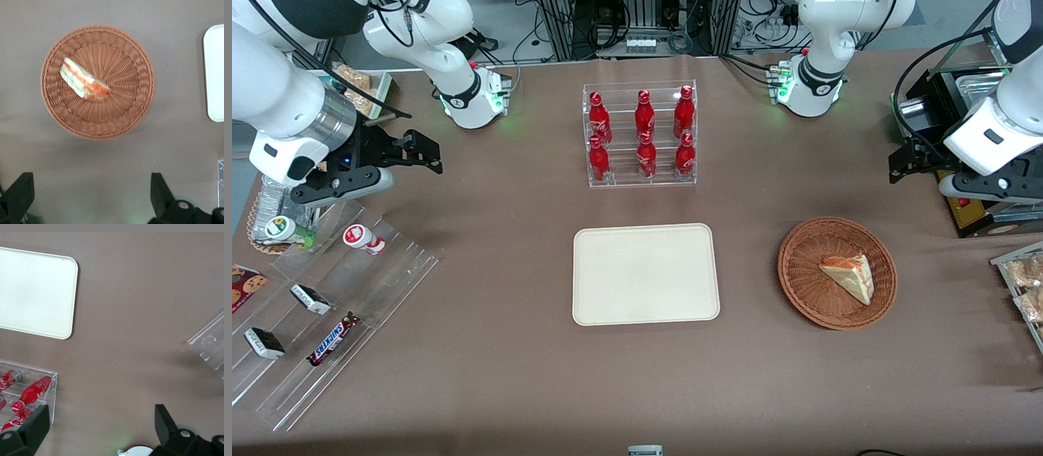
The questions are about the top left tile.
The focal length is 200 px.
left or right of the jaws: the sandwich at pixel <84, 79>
It's left for the sandwich at pixel <84, 79>.
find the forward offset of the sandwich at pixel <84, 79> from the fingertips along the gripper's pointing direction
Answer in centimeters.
Looks like 33.3 centimeters.
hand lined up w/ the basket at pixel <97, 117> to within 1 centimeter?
nope
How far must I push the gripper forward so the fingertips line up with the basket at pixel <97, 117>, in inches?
About 16.2 inches along the axis.
